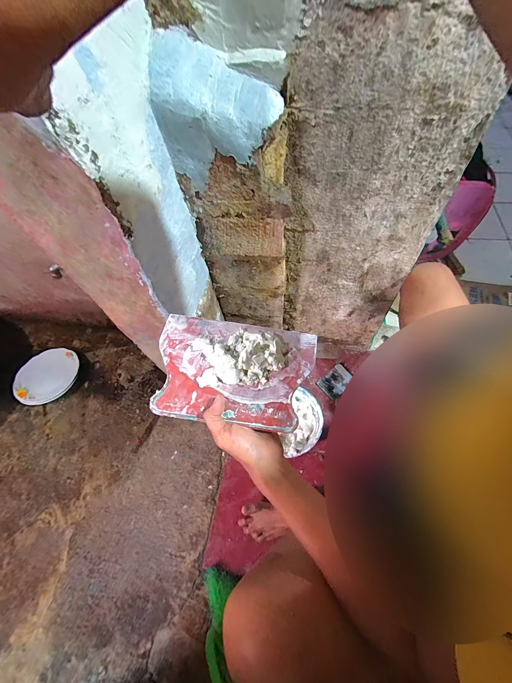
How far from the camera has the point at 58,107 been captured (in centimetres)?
25.0

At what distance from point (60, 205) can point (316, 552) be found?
480 millimetres

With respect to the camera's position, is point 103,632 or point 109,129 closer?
point 109,129

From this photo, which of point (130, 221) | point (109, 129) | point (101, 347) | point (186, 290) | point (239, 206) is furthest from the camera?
point (101, 347)

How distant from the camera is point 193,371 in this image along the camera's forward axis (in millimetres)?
347

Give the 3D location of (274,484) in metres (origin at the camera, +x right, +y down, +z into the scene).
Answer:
(0.023, 0.165, 0.290)

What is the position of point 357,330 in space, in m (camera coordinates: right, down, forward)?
(0.325, -0.029, 0.816)

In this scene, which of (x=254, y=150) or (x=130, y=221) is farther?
(x=254, y=150)

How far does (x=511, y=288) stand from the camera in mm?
1096

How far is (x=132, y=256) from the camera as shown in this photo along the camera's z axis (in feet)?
1.238

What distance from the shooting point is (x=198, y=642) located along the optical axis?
0.546 metres

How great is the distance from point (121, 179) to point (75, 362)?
0.917 m

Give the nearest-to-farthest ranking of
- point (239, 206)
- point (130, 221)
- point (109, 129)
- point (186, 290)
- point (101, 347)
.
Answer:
point (109, 129), point (130, 221), point (239, 206), point (186, 290), point (101, 347)

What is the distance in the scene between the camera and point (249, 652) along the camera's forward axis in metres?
0.227

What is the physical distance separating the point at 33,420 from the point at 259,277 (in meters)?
0.932

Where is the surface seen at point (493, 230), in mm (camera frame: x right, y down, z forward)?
(1252, -575, 1322)

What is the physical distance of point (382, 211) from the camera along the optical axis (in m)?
0.493

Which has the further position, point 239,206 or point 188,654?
point 188,654

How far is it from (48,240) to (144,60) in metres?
0.255

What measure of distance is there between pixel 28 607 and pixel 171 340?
0.841 metres

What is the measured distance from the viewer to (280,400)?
12.97 inches

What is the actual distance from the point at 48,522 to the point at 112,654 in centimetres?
36.8

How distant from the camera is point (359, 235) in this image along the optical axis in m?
0.542
